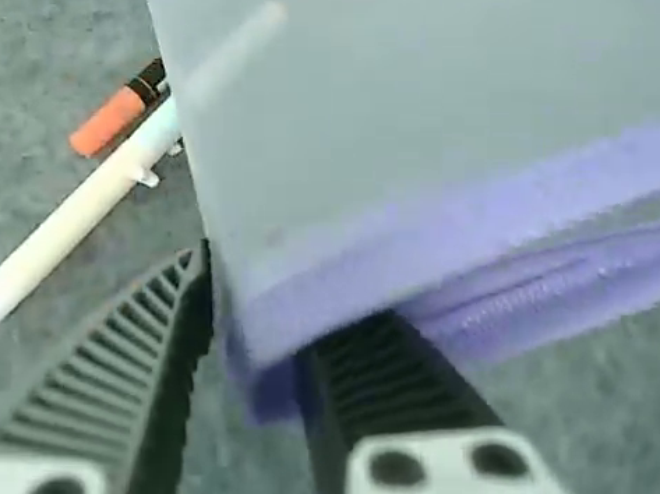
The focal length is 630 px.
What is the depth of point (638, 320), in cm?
18.4
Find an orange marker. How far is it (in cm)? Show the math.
Position in the image: (141, 92)
Endpoints: (76, 152), (164, 70)
Apparent span = √((164 - 76)² + (152 - 70)²) = 120 px
Real span ≈ 3.5 cm
Distance = focal length × real span / apparent span = 630 × 3.5 / 120 = 18.4 cm
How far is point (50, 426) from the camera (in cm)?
8.1
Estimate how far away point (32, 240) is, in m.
0.172
